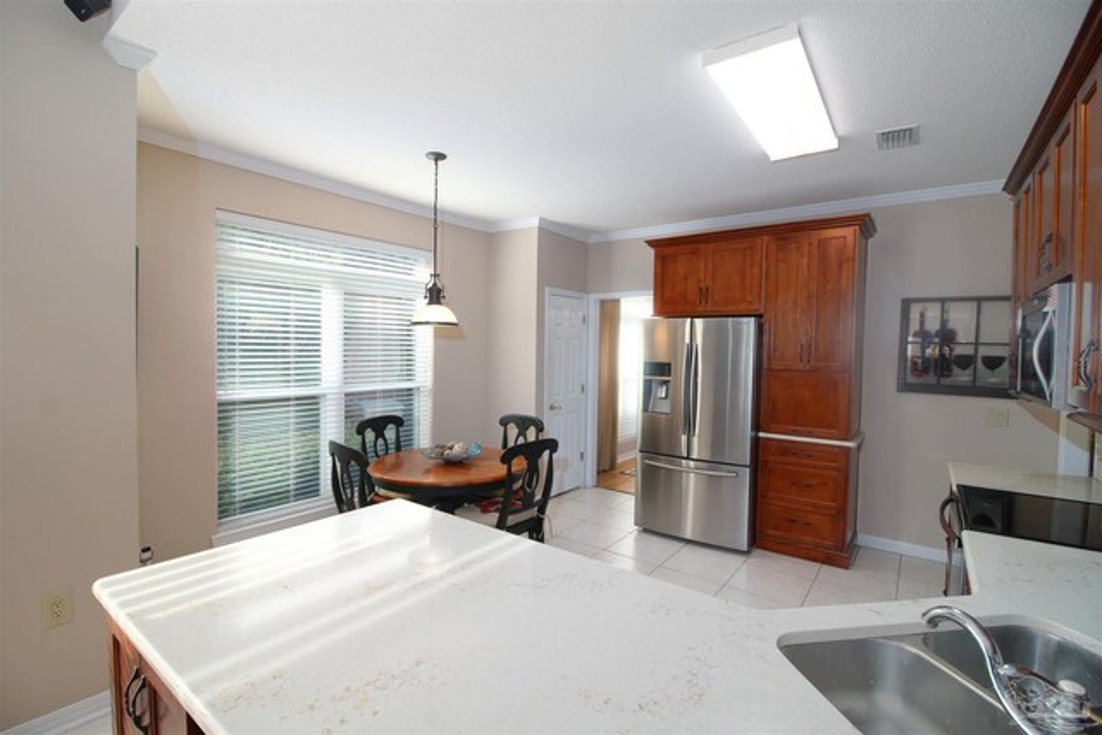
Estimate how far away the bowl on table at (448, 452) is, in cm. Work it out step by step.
Edge pixels: (421, 452), (481, 452)
True span ~ 38.6 cm
Span in the image = 481 - 421 = 60 px
Focal length ~ 510 px
Distance from the camera = focal length * true span / span in the image = 510 * 38.6 / 60 = 328.1 cm
